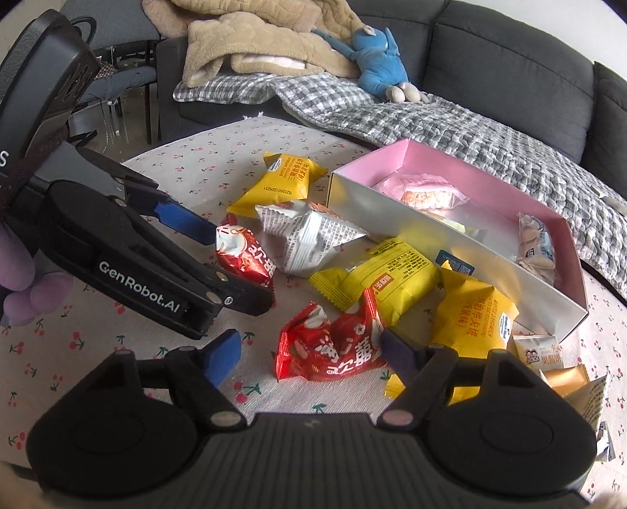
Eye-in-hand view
- What's nearer the camera in this picture, the spot at column 269, row 403 or the spot at column 457, row 108? Return JSON.
- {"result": "spot at column 269, row 403"}
- What's the distance from my viewpoint to the spot at column 220, row 219? (Unit: mm) Return JSON.
- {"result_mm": 268}
- How far away does the spot at column 141, row 132 sit from the point where this was shot? (Unit: mm) Return JSON.
- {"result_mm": 1554}
- Which is nearer in depth, the spot at column 151, row 275 or the spot at column 304, row 461? Return JSON.
- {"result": "spot at column 304, row 461"}
- Range to the spot at column 385, row 243? (Unit: mm) Return JSON.
- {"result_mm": 221}
- Distance, the spot at column 151, row 275 to the spot at column 457, row 108? (Unit: mm) Return JSON.
- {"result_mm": 798}
